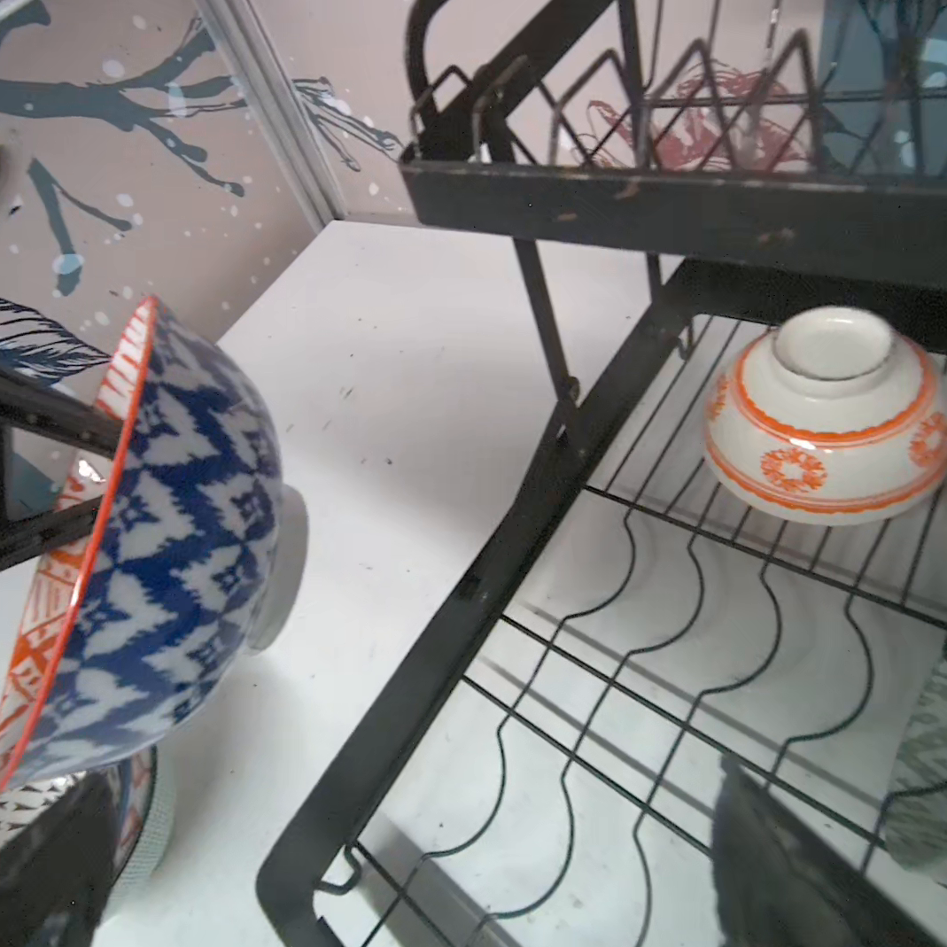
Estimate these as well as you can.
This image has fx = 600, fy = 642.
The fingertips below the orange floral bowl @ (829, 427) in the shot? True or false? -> True.
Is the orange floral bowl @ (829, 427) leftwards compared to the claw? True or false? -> False.
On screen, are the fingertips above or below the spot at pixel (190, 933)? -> Above.
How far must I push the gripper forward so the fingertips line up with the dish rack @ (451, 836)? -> 12.3 centimeters.
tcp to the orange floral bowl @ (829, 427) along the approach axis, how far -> 18.4 centimeters.
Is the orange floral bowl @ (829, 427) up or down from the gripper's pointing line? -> Down.
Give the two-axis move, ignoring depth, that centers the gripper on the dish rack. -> Right: 2.0 centimeters; down: 20.1 centimeters.
